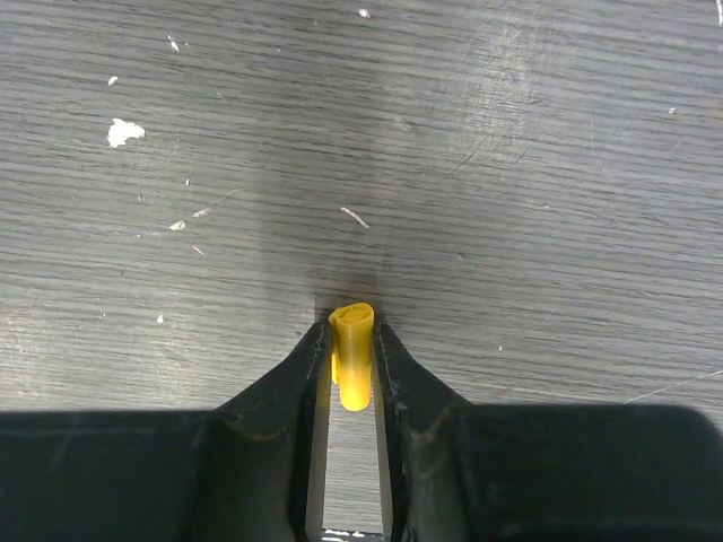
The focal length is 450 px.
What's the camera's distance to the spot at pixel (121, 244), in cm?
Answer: About 13.3 centimeters.
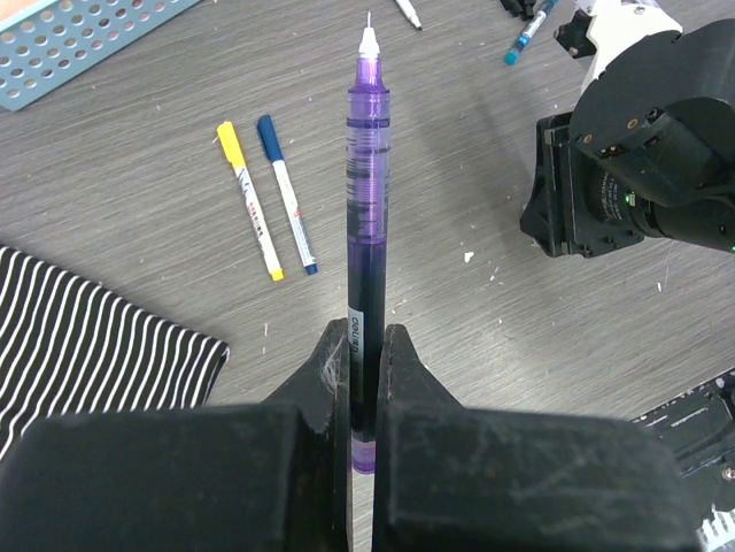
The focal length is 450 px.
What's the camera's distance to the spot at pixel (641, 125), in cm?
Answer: About 17.5 centimeters.
